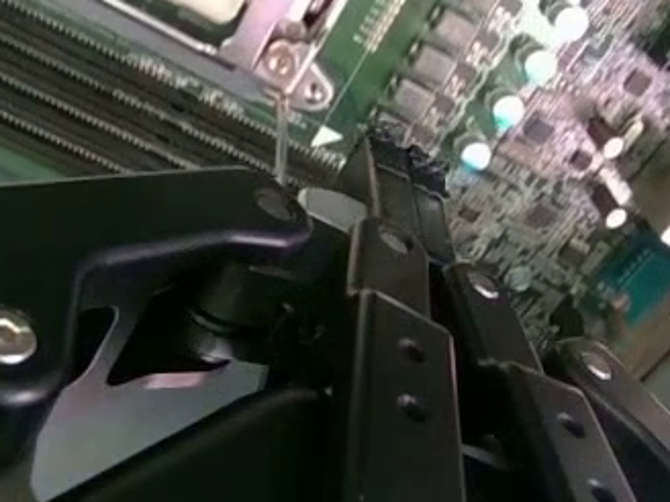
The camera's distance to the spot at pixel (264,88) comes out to 210 millimetres.
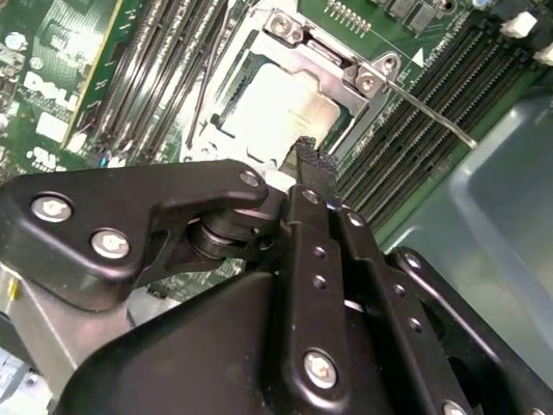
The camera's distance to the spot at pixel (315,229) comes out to 104 millimetres.
